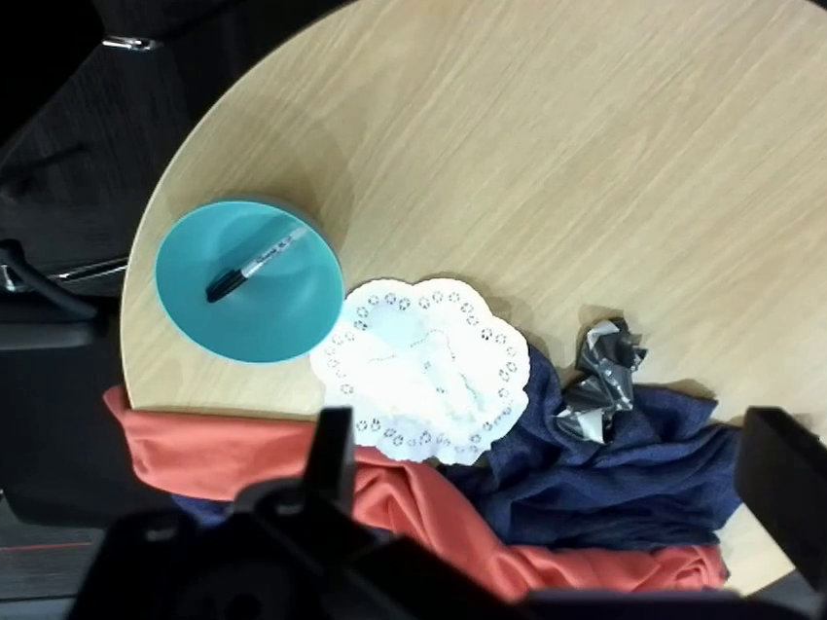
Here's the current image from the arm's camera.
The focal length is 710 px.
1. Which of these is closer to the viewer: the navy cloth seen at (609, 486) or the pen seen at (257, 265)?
Should be the pen.
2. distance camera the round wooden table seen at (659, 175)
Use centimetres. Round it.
Somewhere near 65 centimetres.
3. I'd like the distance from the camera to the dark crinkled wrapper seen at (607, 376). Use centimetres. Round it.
The depth is 76 centimetres.
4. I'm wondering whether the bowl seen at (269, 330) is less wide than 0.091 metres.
No.
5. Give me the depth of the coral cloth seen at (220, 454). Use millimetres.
Its depth is about 817 millimetres.
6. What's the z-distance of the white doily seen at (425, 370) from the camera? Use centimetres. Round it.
78 centimetres or so.
